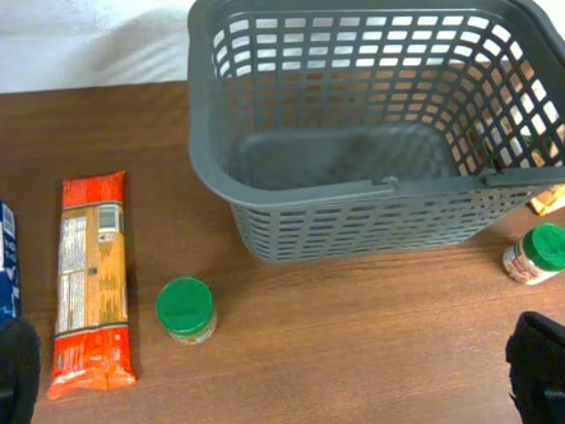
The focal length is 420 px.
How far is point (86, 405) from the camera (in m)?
0.077
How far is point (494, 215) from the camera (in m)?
0.497
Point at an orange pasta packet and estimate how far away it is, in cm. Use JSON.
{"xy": [92, 348], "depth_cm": 7.5}
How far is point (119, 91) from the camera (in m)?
0.749
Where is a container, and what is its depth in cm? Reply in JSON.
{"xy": [398, 106], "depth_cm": 68.5}
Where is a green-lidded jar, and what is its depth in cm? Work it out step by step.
Pixel: (186, 309)
Opposite edges: (159, 317), (214, 304)
Span in pixels = √((214 − 159)² + (317 − 304)²) = 57 px
True span ≈ 6.3 cm
Distance = focal length × true span ÷ span in pixels = 420 × 6.3 ÷ 57 = 46.4 cm
